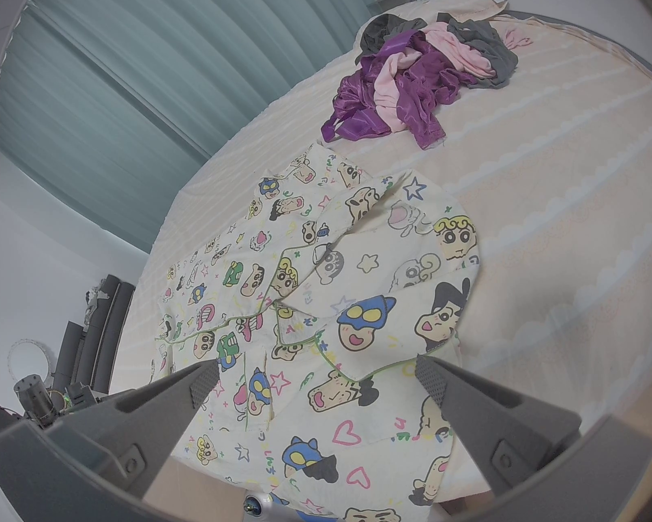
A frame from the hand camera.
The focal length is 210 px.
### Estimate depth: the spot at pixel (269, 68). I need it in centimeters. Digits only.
100.2

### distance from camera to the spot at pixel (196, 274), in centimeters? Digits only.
40.5

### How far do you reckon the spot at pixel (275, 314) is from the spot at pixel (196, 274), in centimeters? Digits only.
27.7

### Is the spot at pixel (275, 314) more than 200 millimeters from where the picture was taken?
yes

